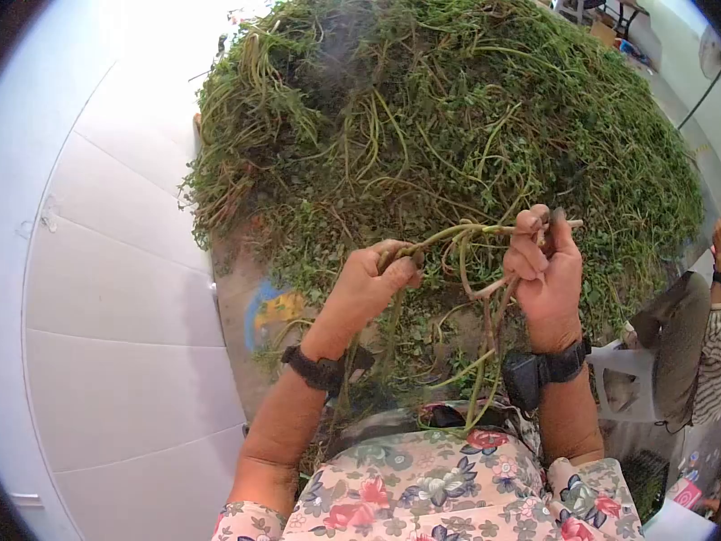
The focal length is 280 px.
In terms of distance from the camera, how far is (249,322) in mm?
465

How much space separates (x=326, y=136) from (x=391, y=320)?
33.5cm

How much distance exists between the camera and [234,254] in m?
0.506

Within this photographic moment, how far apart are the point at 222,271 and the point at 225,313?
83mm

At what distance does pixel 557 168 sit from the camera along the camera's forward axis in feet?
1.262

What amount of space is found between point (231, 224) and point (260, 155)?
0.507 feet

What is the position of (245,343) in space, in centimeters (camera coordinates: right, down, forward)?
(-20.8, 13.1, 45.8)

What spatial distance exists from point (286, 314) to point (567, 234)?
1.369 feet

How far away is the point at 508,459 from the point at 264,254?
0.478 meters

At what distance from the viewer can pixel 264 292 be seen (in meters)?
0.471

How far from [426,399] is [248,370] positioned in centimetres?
30.3

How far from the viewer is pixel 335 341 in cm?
26.6

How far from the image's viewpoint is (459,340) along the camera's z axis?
38.2 centimetres

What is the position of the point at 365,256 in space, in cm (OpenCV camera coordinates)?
(0.5, -1.5, 28.0)

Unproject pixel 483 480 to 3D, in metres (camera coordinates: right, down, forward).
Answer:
(0.101, 0.175, 0.165)

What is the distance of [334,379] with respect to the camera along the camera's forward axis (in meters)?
0.282

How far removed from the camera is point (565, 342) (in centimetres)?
20.8

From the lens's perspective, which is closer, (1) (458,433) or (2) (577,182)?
(1) (458,433)

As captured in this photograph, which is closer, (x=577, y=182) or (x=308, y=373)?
(x=308, y=373)

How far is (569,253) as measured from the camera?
20.6cm
